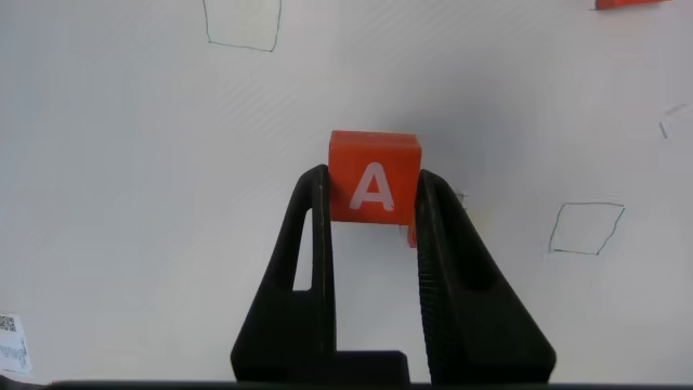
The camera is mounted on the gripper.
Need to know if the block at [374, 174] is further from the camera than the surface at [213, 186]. nope
